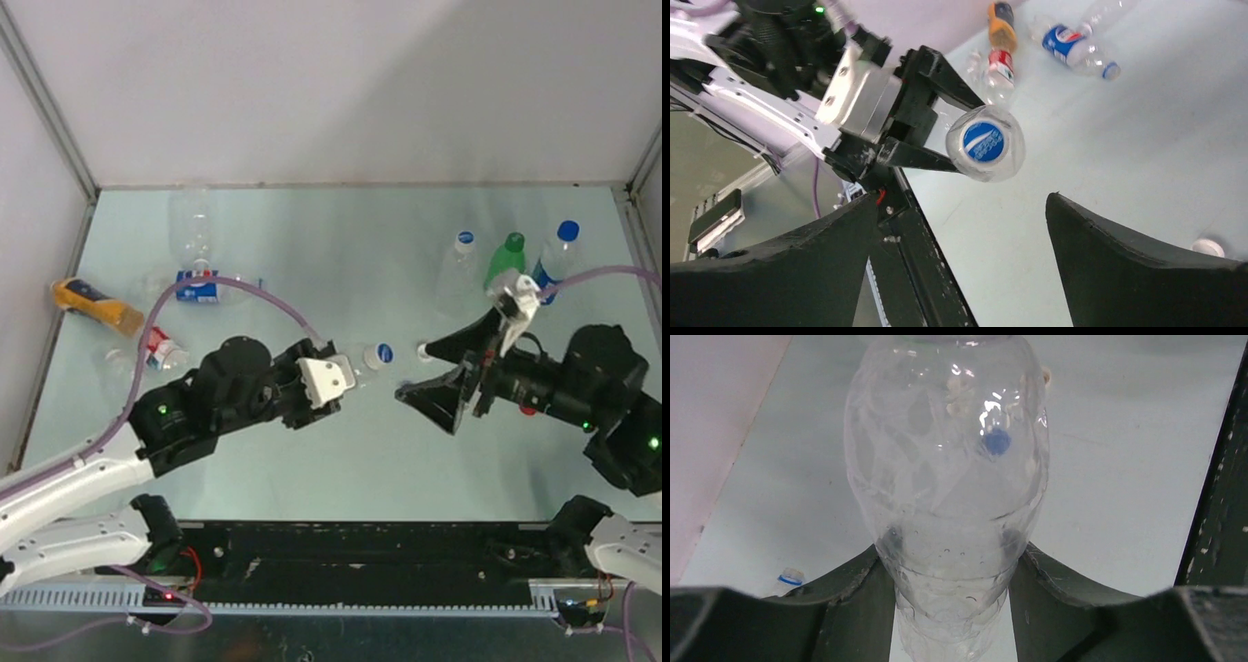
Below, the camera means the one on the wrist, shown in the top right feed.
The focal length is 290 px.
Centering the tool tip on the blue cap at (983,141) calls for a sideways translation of 1.3cm to the right.
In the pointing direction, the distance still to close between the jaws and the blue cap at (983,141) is 3.7cm.
